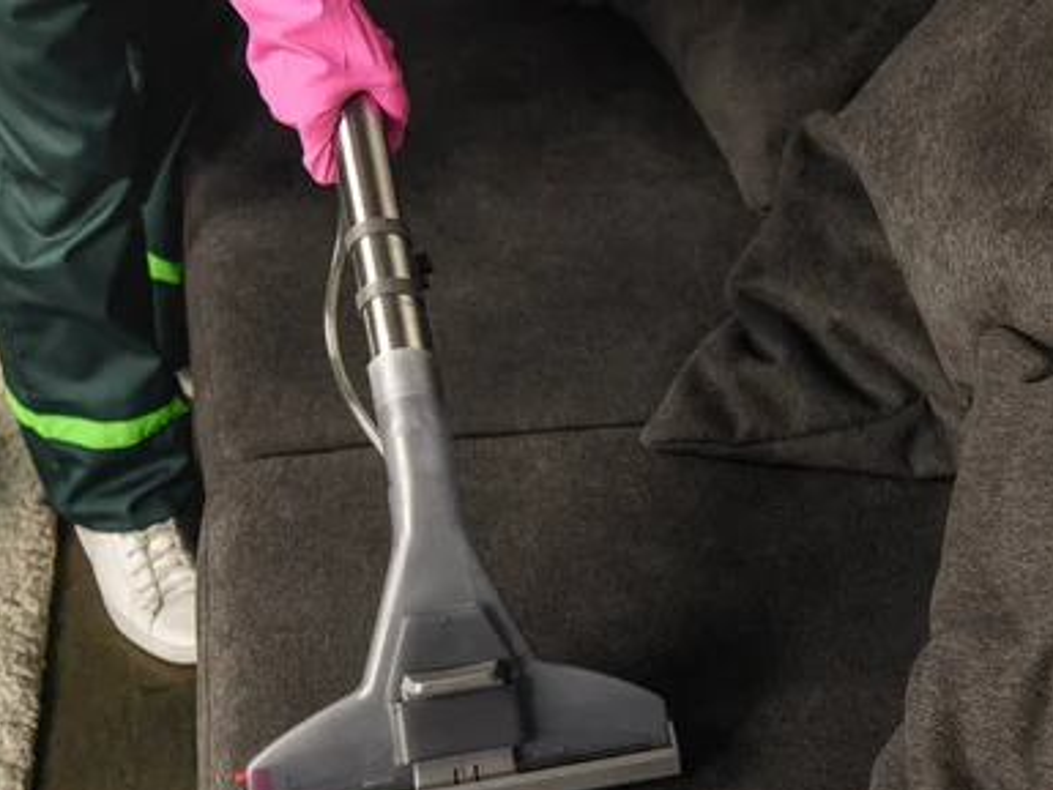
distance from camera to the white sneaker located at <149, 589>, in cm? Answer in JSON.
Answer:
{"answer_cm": 249.1}
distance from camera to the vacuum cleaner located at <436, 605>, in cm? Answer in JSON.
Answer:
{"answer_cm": 180.5}
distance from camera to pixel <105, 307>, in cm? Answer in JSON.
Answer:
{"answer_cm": 235.9}
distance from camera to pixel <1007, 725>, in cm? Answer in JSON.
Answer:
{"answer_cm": 169.9}
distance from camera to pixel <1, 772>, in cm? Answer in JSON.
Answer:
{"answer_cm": 238.0}
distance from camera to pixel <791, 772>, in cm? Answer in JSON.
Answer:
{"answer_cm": 184.7}
